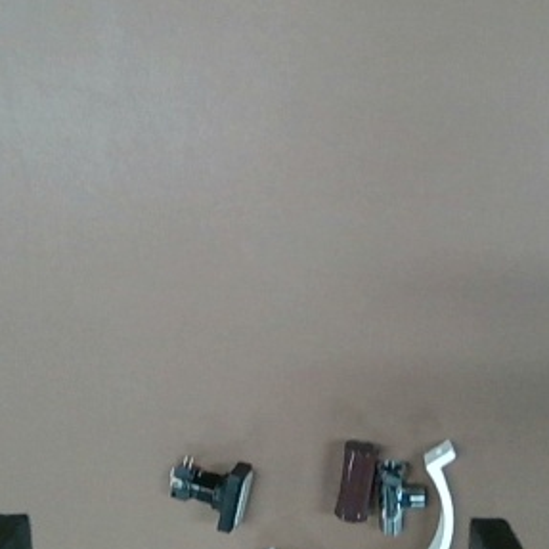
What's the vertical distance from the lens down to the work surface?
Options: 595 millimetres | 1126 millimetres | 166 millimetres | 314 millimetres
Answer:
595 millimetres
